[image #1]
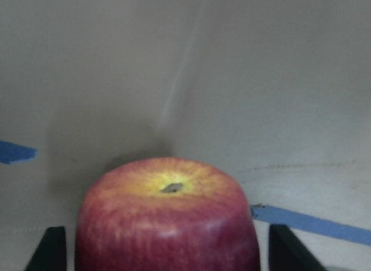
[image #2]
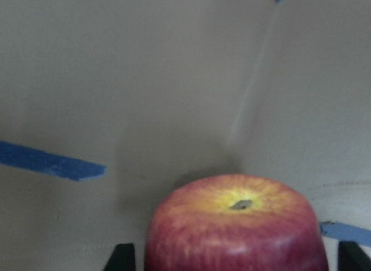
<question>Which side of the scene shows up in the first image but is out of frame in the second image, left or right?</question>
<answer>right</answer>
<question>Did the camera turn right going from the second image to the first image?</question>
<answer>yes</answer>
